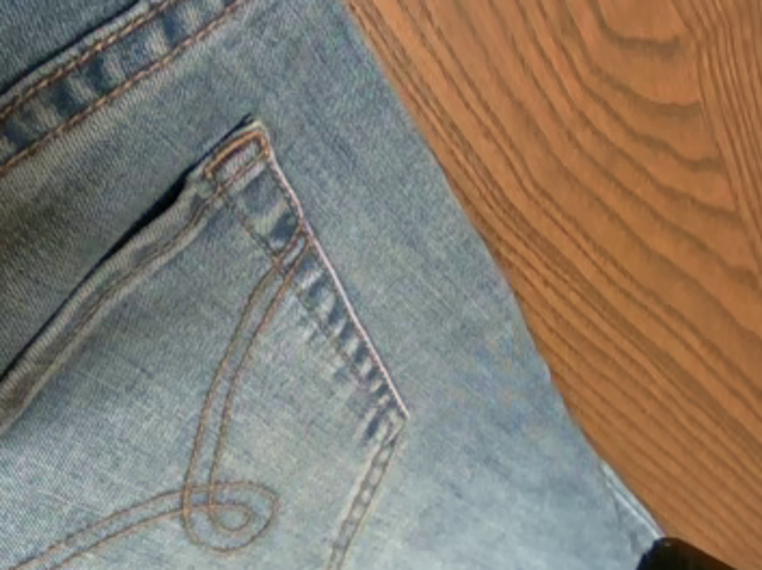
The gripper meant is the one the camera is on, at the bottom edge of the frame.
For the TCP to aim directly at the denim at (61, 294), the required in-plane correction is 2.1 in to the left and 0.3 in up.
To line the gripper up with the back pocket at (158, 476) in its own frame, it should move 1.6 in to the left and 2.0 in down.
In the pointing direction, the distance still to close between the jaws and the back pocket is 3.2 in.
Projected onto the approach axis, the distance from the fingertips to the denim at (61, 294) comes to 2.9 in.
